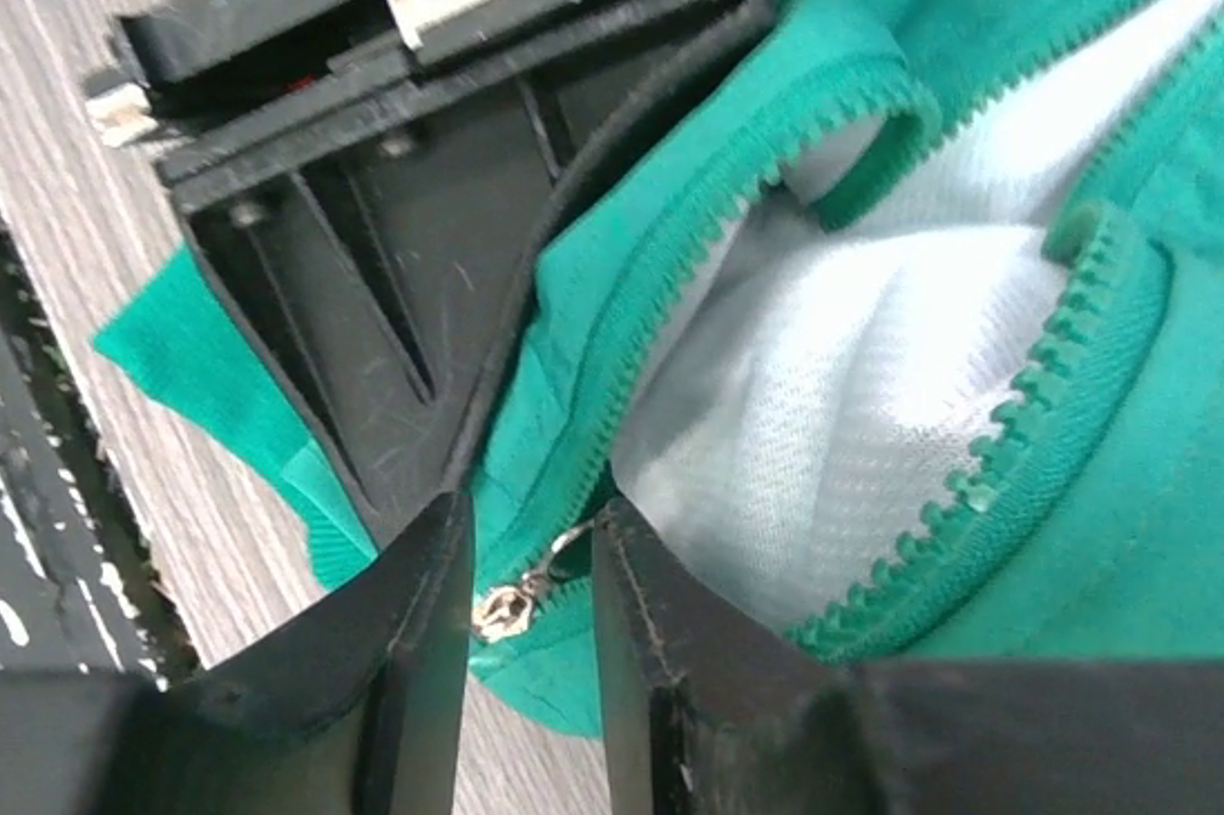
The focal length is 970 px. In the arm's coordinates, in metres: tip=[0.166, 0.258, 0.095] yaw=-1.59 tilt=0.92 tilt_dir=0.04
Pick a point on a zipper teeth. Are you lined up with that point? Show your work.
Zipper teeth: pixel (1048, 367)
Spot straight below the gripper: (535, 510)
Offset right in the image ≈ 0.073 m
Offset up in the image ≈ 0.021 m
Image right, in the arm's axes = (cos(yaw), sin(yaw)) = (cos(-1.59), sin(-1.59)) = (-0.019, -1.000)
Image up, in the arm's axes = (-sin(yaw), cos(yaw)) = (1.000, -0.019)
Move = offset right · image right + offset up · image up = 0.073 · (-0.019, -1.000) + 0.021 · (1.000, -0.019) = (0.020, -0.073) m
New position = tip + move = (0.166, 0.258) + (0.020, -0.073) = (0.186, 0.185) m
Length of the move = √(0.020² + (-0.073)²) = 0.076 m
Lined up (within 0.02 m)? 0.076 ≥ 0.02, so no
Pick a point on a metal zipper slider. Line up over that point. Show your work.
Metal zipper slider: pixel (508, 606)
Spot straight below the gripper: (535, 510)
Offset right in the image ≈ -0.007 m
Offset up in the image ≈ -0.018 m
Image right, in the arm's axes = (cos(yaw), sin(yaw)) = (cos(-1.59), sin(-1.59)) = (-0.019, -1.000)
Image up, in the arm's axes = (-sin(yaw), cos(yaw)) = (1.000, -0.019)
Move = offset right · image right + offset up · image up = -0.007 · (-0.019, -1.000) + (-0.018) · (1.000, -0.019) = (-0.018, 0.007) m
New position = tip + move = (0.166, 0.258) + (-0.018, 0.007) = (0.148, 0.265) m
Length of the move = √((-0.018)² + 0.007²) = 0.019 m
Lined up already (within 0.02 m)? 0.019 < 0.02, so yes
